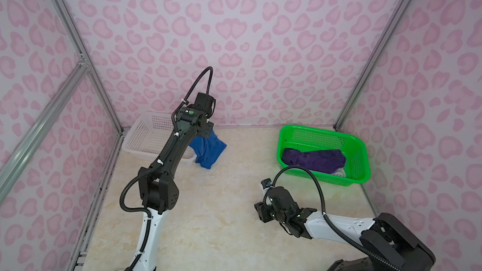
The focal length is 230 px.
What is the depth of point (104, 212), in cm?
94.5
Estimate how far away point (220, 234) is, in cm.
87.6
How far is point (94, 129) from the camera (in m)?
1.044
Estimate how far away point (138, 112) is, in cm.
118.9
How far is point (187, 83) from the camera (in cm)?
106.2
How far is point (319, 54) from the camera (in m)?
0.965
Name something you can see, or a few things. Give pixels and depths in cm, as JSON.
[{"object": "left diagonal aluminium strut", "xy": [77, 72], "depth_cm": 88.1}]
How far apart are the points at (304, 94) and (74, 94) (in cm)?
102.5
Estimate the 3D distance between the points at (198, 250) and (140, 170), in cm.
41.9
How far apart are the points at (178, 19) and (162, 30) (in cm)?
7.6
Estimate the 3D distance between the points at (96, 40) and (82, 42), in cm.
5.4
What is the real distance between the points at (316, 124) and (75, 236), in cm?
125.3
